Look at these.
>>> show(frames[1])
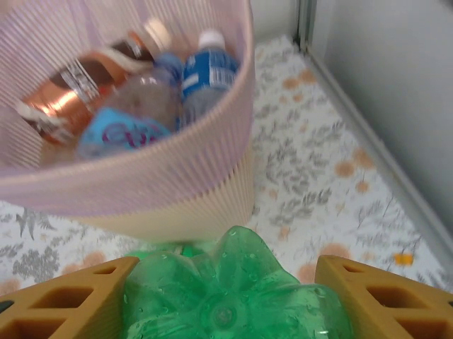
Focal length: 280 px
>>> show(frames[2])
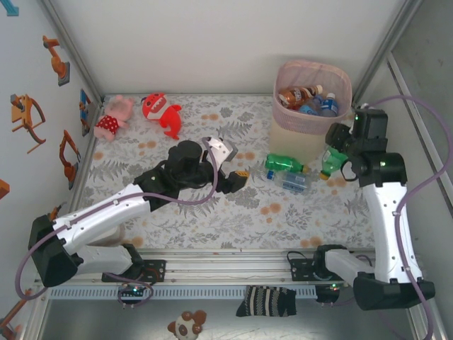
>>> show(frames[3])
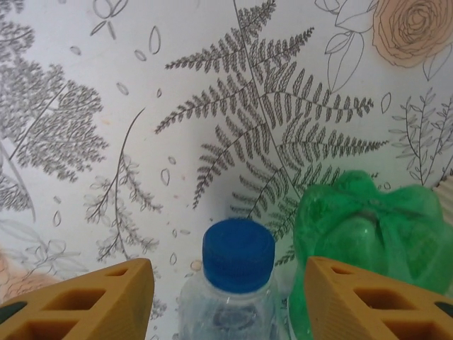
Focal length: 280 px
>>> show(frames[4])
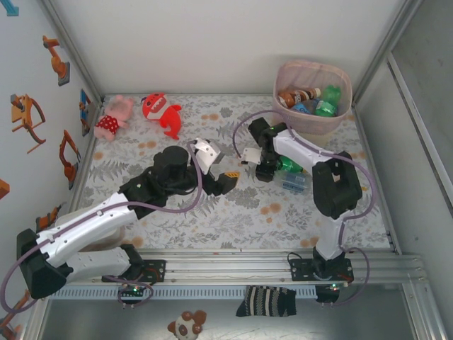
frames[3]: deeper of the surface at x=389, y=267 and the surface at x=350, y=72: The surface at x=350, y=72
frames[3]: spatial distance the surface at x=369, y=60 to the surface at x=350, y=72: 0.9 cm
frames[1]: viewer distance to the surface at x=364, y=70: 58.3 cm
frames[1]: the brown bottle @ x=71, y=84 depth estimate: 25.9 cm
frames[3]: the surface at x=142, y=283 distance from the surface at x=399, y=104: 13.4 cm
